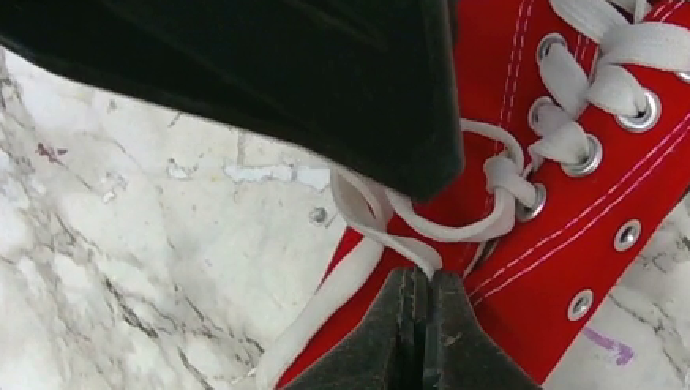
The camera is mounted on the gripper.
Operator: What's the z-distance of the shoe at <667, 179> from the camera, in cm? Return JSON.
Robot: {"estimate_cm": 14.3}
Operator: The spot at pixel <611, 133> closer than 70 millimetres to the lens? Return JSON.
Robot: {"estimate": false}
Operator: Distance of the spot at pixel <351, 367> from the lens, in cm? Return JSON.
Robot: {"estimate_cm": 9.1}
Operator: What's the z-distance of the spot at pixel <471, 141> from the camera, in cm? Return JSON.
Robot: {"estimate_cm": 15.9}
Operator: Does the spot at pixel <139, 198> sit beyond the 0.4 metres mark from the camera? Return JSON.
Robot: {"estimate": false}
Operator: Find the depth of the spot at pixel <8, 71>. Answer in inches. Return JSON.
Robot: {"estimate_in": 11.5}
